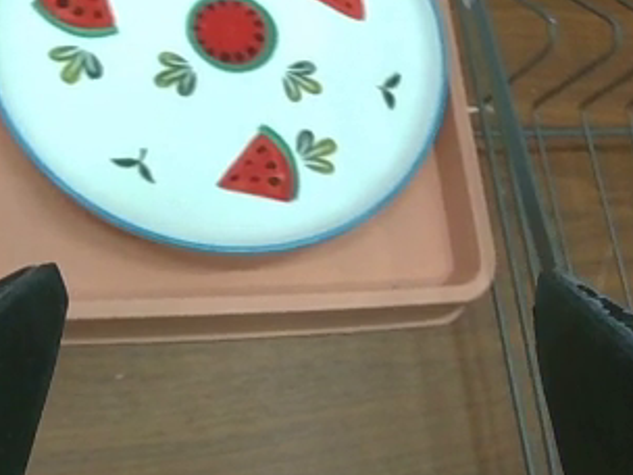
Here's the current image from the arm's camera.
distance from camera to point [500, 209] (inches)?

16.1 in.

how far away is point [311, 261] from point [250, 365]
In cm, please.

5.1 cm.

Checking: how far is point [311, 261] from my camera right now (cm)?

35.6 cm.

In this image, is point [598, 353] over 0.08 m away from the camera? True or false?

True.

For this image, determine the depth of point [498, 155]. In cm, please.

42.2 cm.

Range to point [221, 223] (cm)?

33.6 cm.

